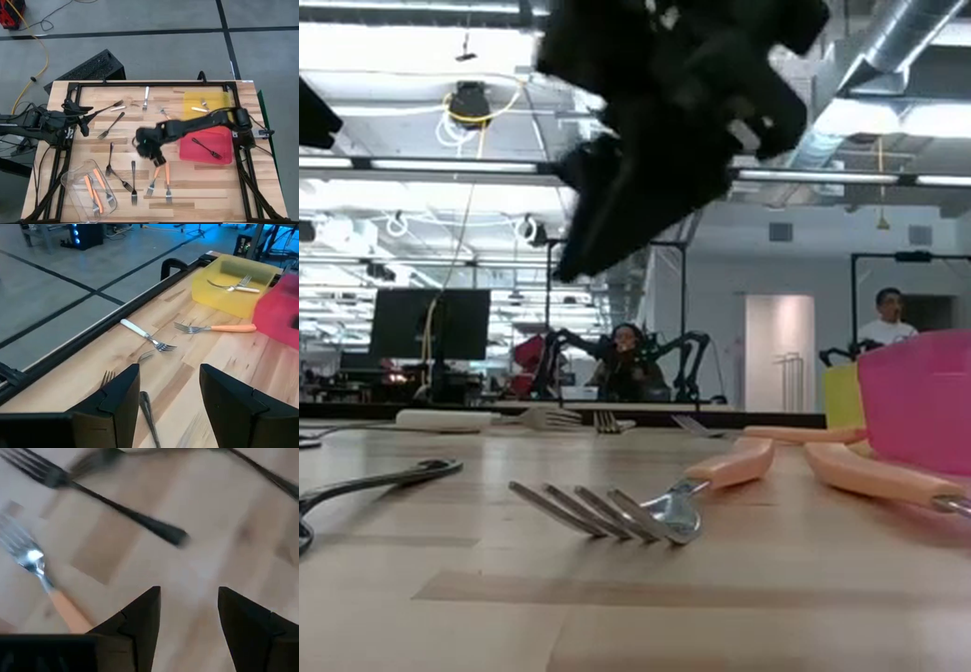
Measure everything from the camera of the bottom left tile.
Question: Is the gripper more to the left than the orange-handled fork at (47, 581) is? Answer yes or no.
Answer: no

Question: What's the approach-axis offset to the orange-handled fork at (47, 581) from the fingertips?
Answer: Around 7.8 centimetres to go.

